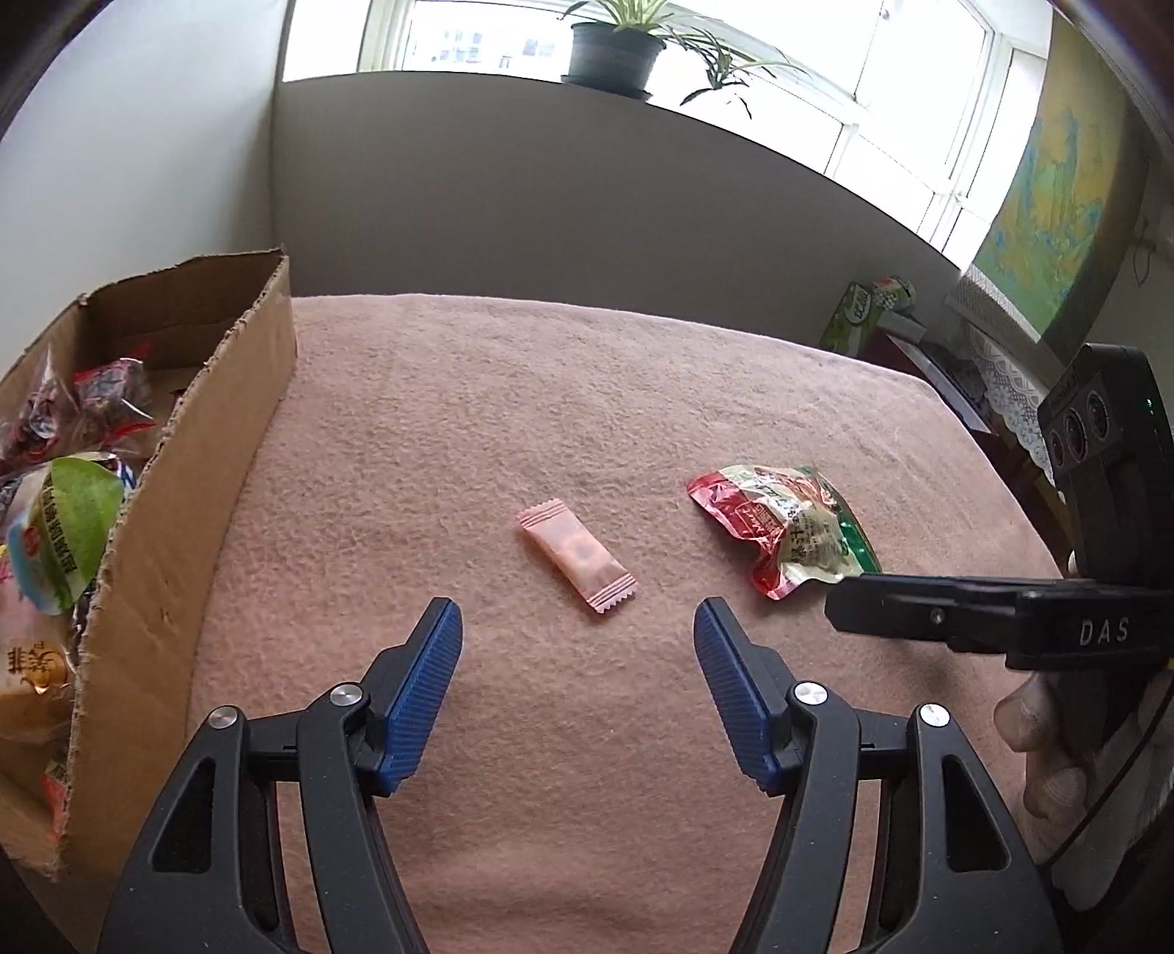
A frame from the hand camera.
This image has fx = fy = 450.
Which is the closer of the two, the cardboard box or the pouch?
the cardboard box
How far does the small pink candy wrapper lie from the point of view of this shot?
about 161 mm
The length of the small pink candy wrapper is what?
about 49 mm
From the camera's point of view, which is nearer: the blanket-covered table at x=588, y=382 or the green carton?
the blanket-covered table
